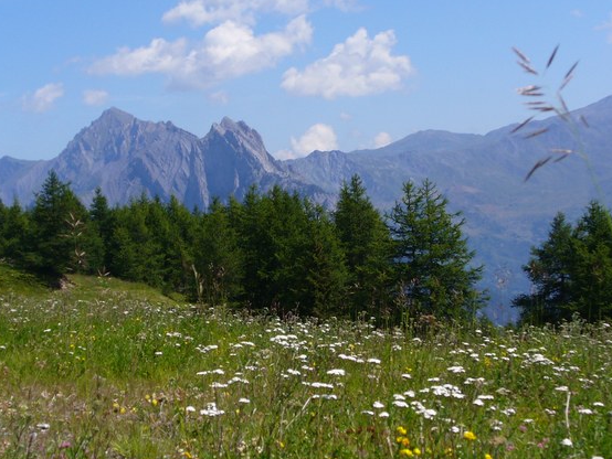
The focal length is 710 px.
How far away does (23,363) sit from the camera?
8.86 m

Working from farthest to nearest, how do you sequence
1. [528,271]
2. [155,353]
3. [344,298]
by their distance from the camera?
[344,298]
[528,271]
[155,353]

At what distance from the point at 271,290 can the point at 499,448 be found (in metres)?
49.8

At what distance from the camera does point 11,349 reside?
9.48 meters

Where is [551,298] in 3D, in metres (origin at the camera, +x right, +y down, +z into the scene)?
(19.30, 5.41, 56.60)

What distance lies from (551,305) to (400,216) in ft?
53.3

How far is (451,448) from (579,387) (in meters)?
3.04

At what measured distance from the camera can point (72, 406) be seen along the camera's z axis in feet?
22.3

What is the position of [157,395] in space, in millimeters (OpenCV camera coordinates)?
(-1503, 1680, 7214)

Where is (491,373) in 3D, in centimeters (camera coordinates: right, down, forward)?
(199, 155, 778)

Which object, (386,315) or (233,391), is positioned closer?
(233,391)

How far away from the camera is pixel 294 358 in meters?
7.72

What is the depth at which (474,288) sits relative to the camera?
148 feet

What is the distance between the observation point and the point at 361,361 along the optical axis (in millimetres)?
7610

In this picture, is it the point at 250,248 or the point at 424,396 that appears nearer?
the point at 424,396

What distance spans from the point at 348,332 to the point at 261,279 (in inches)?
1812

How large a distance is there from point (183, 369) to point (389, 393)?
125 inches

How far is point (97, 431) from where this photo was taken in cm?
479

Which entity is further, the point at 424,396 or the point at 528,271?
the point at 528,271

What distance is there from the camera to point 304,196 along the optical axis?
2596 inches

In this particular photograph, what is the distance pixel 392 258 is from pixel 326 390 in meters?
42.6

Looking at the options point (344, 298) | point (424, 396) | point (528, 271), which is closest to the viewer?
point (424, 396)

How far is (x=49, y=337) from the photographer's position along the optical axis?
10030 mm
